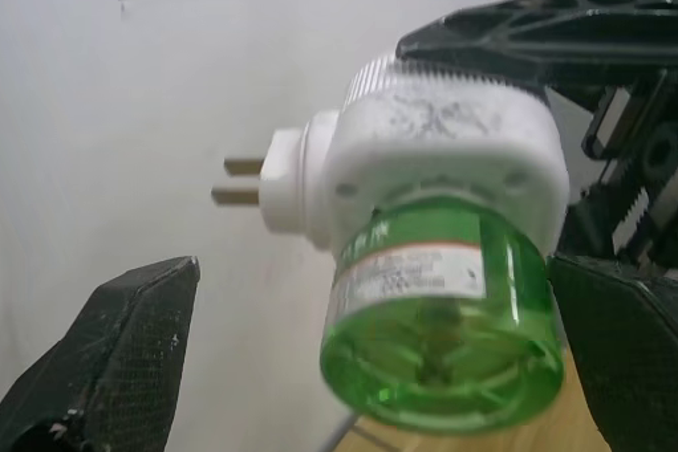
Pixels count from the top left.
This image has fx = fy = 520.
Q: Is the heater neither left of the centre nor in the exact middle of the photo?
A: yes
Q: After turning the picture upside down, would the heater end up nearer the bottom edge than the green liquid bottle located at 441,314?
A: yes
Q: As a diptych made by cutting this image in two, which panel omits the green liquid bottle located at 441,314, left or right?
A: left
